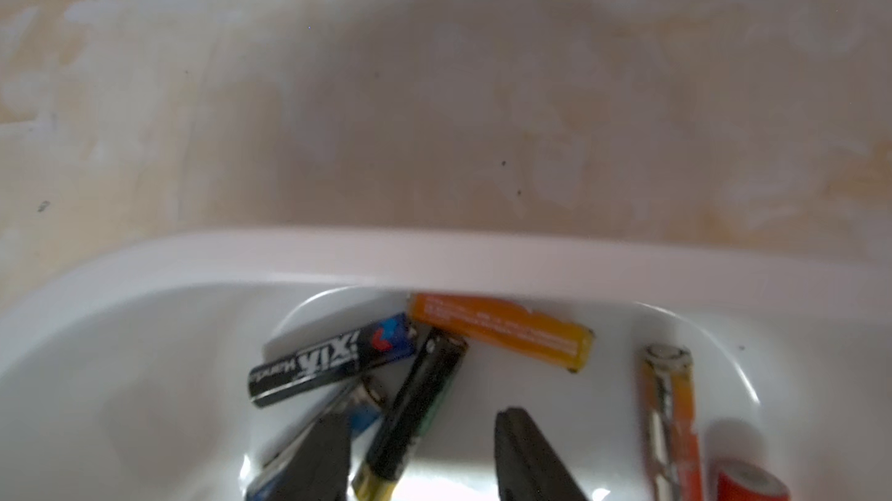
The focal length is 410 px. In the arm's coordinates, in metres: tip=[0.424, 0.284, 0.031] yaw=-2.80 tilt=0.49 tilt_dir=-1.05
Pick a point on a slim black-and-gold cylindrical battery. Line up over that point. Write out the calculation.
Slim black-and-gold cylindrical battery: at (408, 421)
Where the gripper would land: (422, 438)
Gap right in the picture ≈ -0.003 m
Gap up in the picture ≈ 0.004 m
Picture right, in the arm's axes = (cos(yaw), sin(yaw)) = (cos(-2.80), sin(-2.80)) = (-0.942, -0.335)
Picture up, in the arm's axes = (-sin(yaw), cos(yaw)) = (0.335, -0.942)
Move = gap right * picture right + gap up * picture up = -0.003 * (-0.942, -0.335) + 0.004 * (0.335, -0.942) = (0.004, -0.003) m
New position = tip + move = (0.424, 0.284) + (0.004, -0.003) = (0.428, 0.281) m
Length of the move = sqrt(0.004^2 + (-0.003)^2) = 0.005 m
Lined up already (within 0.02 m)? 0.005 < 0.02, so yes
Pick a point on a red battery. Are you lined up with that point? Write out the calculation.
Red battery: at (753, 495)
Where the gripper would land: (422, 438)
Gap right in the picture ≈ 0.074 m
Gap up in the picture ≈ -0.007 m
Picture right, in the arm's axes = (cos(yaw), sin(yaw)) = (cos(-2.80), sin(-2.80)) = (-0.942, -0.335)
Picture up, in the arm's axes = (-sin(yaw), cos(yaw)) = (0.335, -0.942)
Move = gap right * picture right + gap up * picture up = 0.074 * (-0.942, -0.335) + (-0.007) * (0.335, -0.942) = (-0.072, -0.018) m
New position = tip + move = (0.424, 0.284) + (-0.072, -0.018) = (0.352, 0.266) m
Length of the move = sqrt((-0.072)^2 + (-0.018)^2) = 0.074 m
Lined up (within 0.02 m)? 0.074 >= 0.02, so no
